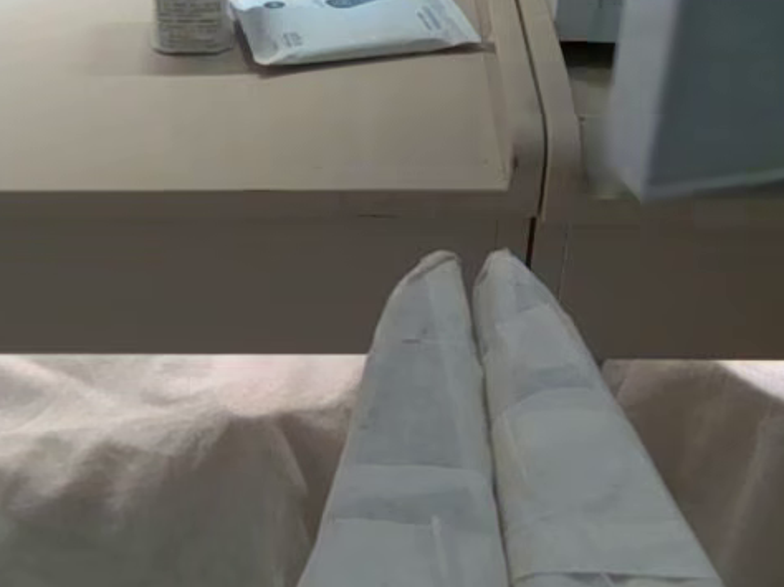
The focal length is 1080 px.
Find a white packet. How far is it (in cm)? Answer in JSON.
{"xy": [379, 19], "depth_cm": 58.8}
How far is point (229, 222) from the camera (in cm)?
48.1
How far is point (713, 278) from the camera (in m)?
0.505
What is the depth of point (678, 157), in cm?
46.2
